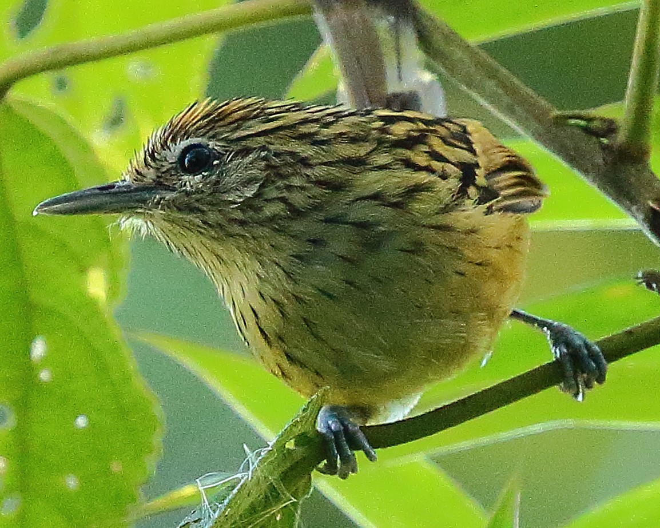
**Estimate the distance from the camera to the bird at column 343, row 244. I need it in centimetres.**
roughly 20.8 centimetres

**distance point column 305, row 374 and the bird at column 343, row 244
I need it in centimetres.**
roughly 1.8 centimetres

**Find the depth of point column 381, row 281. I need it in centimetres.**
roughly 20.6 centimetres

**Estimate the true distance between point column 371, row 23 and point column 381, row 281. I need it in centimetres.**
roughly 3.2 centimetres

